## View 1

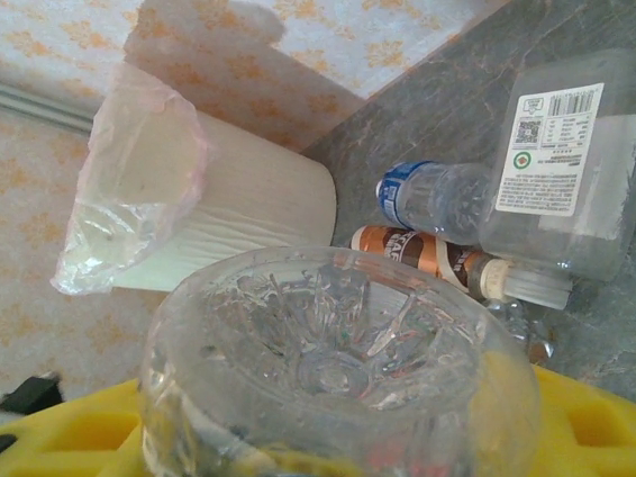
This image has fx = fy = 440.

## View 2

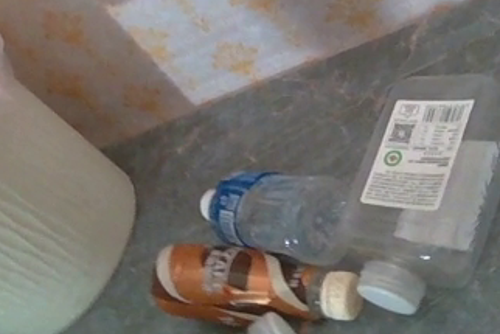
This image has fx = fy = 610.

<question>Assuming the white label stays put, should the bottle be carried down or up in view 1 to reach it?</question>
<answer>Up</answer>
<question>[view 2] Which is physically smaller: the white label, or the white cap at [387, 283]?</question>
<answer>The white cap</answer>
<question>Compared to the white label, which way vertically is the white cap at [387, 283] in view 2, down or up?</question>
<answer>Down</answer>
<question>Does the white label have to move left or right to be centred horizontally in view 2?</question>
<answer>Left</answer>
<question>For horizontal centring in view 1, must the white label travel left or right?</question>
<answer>Left</answer>
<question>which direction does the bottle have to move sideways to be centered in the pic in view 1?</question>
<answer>Left</answer>
